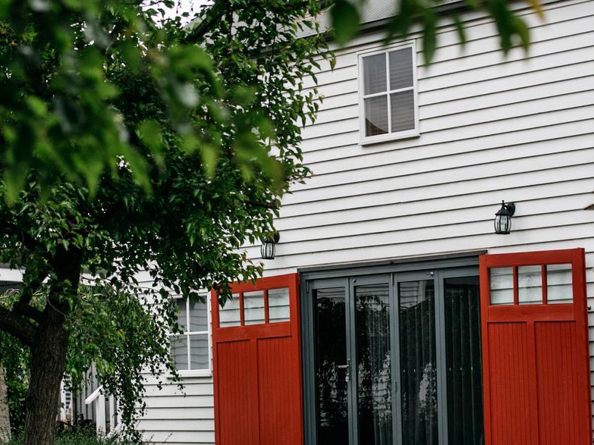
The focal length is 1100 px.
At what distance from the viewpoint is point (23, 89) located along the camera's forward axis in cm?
719

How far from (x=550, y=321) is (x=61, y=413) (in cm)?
950

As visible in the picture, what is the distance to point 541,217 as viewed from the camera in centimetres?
1133

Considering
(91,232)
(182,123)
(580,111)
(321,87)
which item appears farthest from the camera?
(321,87)

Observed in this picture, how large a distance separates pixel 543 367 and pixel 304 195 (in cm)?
381

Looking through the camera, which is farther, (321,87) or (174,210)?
(321,87)

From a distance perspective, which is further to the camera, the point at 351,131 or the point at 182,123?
the point at 351,131

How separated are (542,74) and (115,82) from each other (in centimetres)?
546

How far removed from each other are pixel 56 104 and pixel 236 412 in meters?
11.2

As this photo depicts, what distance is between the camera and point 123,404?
41.3ft

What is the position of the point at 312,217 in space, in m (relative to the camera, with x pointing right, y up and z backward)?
(0.18, 0.06, -13.25)

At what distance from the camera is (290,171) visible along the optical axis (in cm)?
874

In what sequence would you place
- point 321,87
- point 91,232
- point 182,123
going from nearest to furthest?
point 182,123
point 91,232
point 321,87

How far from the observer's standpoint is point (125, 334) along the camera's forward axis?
38.8 feet

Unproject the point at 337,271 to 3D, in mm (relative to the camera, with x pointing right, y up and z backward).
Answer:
(485, -583, -12979)

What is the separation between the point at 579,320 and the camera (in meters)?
10.7

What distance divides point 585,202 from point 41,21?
918 centimetres

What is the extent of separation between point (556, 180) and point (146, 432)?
268 inches

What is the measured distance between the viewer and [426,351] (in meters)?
12.1

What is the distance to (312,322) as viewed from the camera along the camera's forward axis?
13.1 meters

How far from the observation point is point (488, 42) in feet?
39.3

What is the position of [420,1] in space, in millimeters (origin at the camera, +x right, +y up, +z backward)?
(277, 494, -2457)

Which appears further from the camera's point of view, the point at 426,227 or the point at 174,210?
the point at 426,227
